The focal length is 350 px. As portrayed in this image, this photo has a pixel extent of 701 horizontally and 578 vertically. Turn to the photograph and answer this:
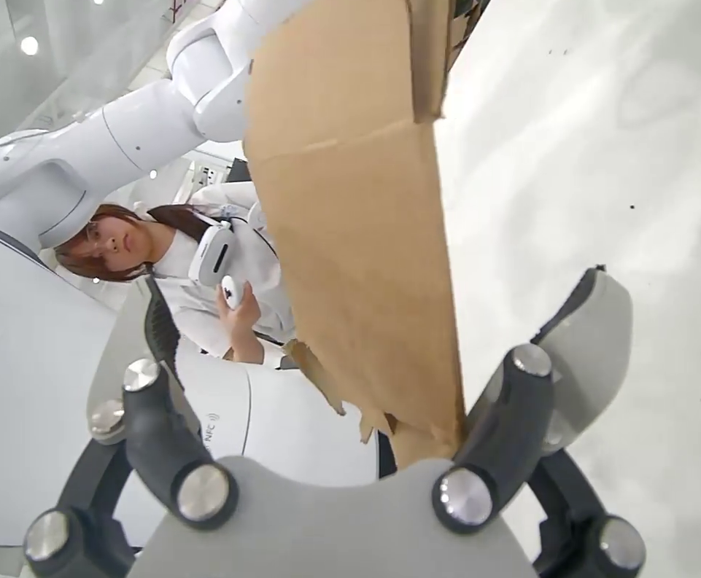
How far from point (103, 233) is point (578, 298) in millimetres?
941

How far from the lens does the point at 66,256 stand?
0.758 m

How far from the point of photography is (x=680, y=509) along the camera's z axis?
0.177m

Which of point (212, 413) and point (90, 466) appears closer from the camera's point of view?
point (90, 466)

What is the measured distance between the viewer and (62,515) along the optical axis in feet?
0.213

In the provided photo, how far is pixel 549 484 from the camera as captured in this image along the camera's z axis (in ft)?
0.259

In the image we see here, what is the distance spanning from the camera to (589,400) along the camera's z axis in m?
0.080

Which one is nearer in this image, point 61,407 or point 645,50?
point 645,50

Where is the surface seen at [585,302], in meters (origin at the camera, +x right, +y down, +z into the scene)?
(0.057, 0.004, 0.083)

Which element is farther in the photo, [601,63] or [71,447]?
[71,447]

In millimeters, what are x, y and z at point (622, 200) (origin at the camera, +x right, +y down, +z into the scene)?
(193, -62, 236)

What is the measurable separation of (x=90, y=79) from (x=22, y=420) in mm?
6019

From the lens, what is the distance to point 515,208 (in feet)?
1.118

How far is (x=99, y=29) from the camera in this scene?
4.208 meters

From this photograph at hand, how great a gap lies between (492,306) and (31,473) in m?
0.430

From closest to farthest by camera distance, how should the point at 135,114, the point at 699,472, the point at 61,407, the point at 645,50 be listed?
the point at 699,472
the point at 645,50
the point at 61,407
the point at 135,114

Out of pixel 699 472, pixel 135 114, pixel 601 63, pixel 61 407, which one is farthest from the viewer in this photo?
pixel 135 114

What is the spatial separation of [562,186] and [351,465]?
1.284 ft

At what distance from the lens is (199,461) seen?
0.066m

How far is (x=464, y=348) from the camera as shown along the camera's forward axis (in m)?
0.387

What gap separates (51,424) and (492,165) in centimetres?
49.8

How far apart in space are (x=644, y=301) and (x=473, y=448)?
0.219 metres

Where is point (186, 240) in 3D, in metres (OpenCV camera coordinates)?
(-0.437, -0.124, 0.898)
